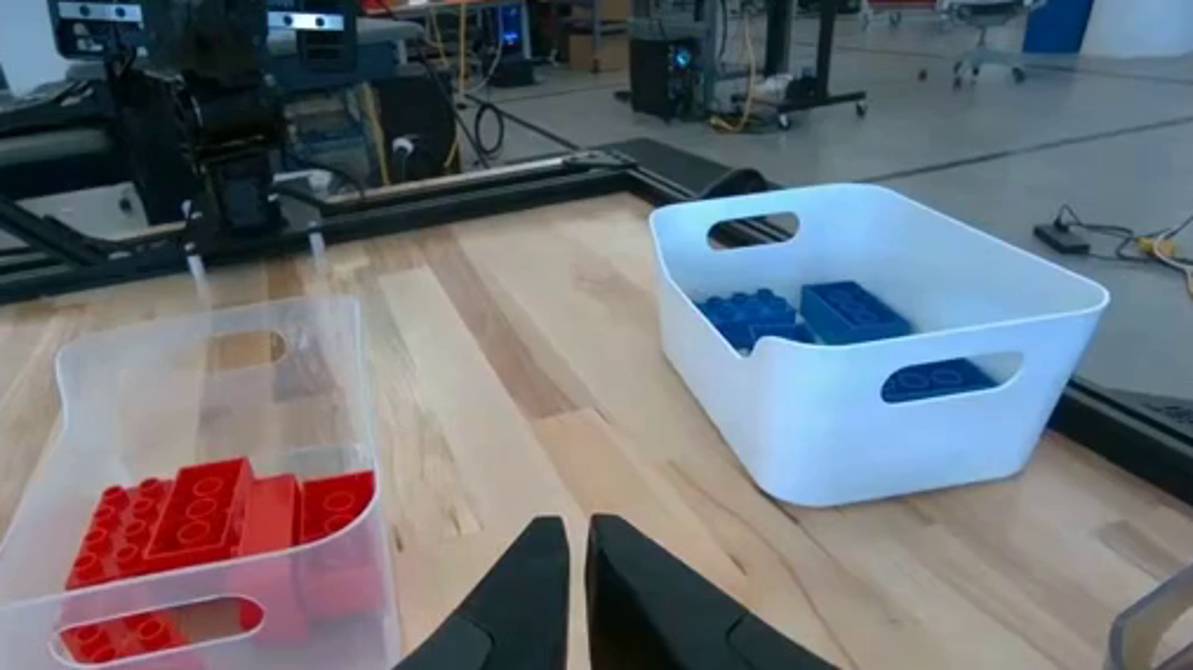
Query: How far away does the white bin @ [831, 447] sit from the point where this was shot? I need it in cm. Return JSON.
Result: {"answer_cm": 30.7}
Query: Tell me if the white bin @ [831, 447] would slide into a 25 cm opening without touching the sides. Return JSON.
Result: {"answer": true}
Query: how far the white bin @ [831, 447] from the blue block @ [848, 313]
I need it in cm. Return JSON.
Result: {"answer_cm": 14.0}
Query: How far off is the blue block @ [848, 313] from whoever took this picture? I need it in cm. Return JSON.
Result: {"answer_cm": 41.5}
